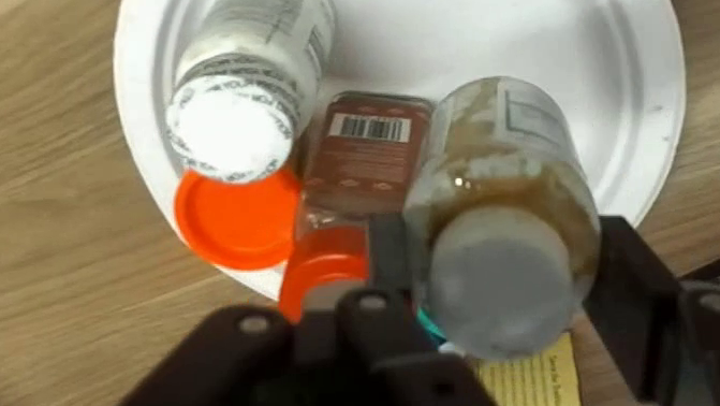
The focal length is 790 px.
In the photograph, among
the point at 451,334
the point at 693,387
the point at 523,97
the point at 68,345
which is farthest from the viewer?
the point at 68,345

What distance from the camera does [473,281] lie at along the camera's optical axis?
6.10 inches

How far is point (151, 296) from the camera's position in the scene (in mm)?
403

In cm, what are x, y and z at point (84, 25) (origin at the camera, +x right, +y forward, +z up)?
(-11.3, 31.9, 7.3)

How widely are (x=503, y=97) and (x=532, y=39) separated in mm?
108

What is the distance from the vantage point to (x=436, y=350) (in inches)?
4.43

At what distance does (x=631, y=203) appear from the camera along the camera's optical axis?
0.314m

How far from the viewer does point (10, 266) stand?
40.3 centimetres

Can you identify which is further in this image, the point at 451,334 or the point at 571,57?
the point at 571,57

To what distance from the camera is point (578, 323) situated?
0.379 m

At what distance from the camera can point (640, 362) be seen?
140mm

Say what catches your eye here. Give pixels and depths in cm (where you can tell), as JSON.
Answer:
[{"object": "clear bottle", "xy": [505, 180]}, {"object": "red-capped jar", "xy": [365, 167], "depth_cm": 27.2}]

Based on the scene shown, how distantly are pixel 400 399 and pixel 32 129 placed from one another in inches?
11.94

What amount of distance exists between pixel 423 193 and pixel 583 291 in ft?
0.126

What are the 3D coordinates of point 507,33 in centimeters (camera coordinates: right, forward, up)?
(5.6, 29.8, 6.5)

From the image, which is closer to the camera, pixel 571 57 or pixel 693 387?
pixel 693 387

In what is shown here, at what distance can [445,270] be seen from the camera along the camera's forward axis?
155 mm

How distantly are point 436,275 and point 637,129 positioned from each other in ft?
0.561
